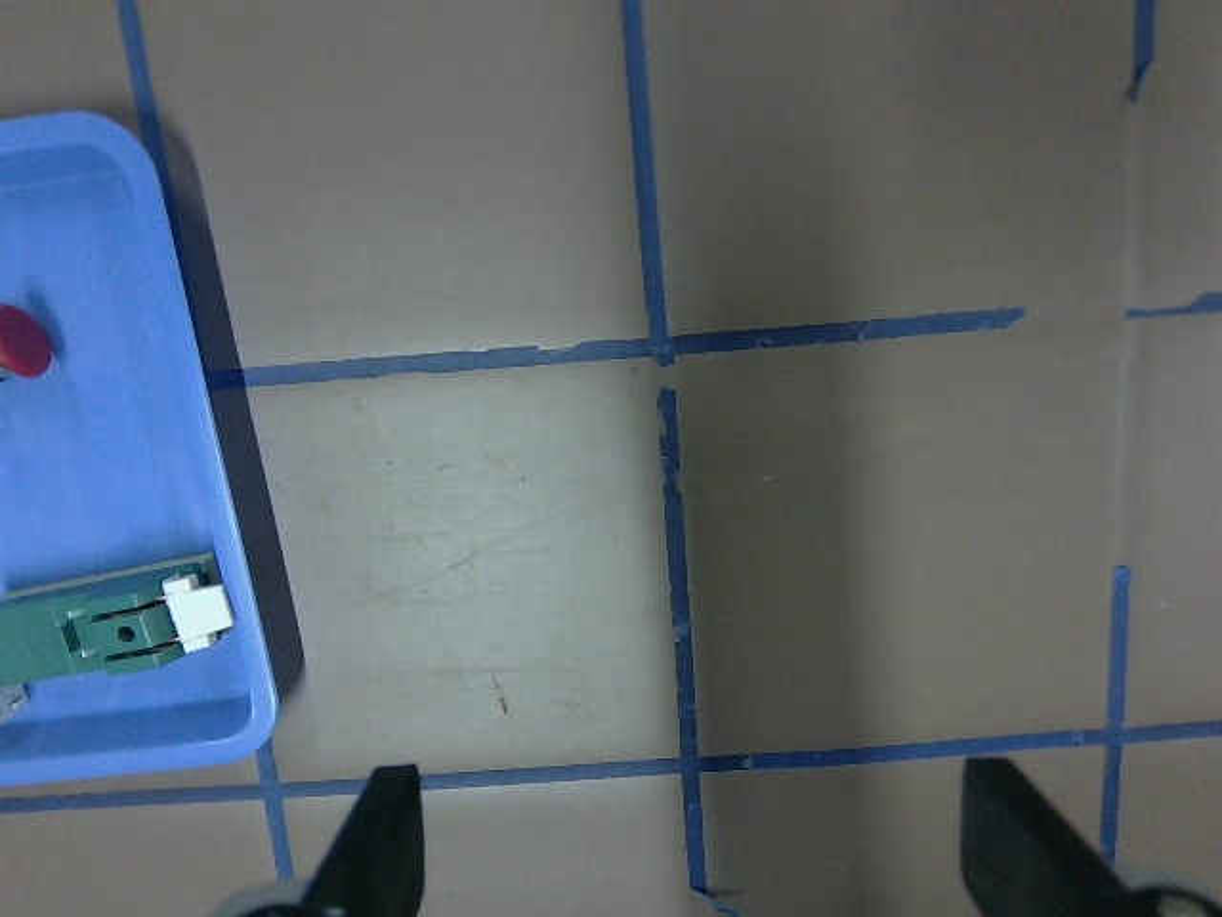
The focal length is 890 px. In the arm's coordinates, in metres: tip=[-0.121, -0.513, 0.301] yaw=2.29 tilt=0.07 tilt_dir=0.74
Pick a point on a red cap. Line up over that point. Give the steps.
Red cap: pixel (23, 339)
Going straight down, the gripper lands at: (642, 465)
Gap right in the picture ≈ -0.304 m
Gap up in the picture ≈ 0.076 m
Picture right, in the arm's axes = (cos(yaw), sin(yaw)) = (cos(2.29), sin(2.29)) = (-0.659, 0.752)
Picture up, in the arm's axes = (-sin(yaw), cos(yaw)) = (-0.752, -0.659)
Move = gap right × picture right + gap up × picture up = -0.304 × (-0.659, 0.752) + 0.076 × (-0.752, -0.659) = (0.143, -0.279) m
Target = tip + move = (-0.121, -0.513) + (0.143, -0.279) = (0.022, -0.792) m
Length of the move = √(0.143² + (-0.279)²) = 0.314 m
Already lined up (within 0.02 m)? 0.314 ≥ 0.02, so no
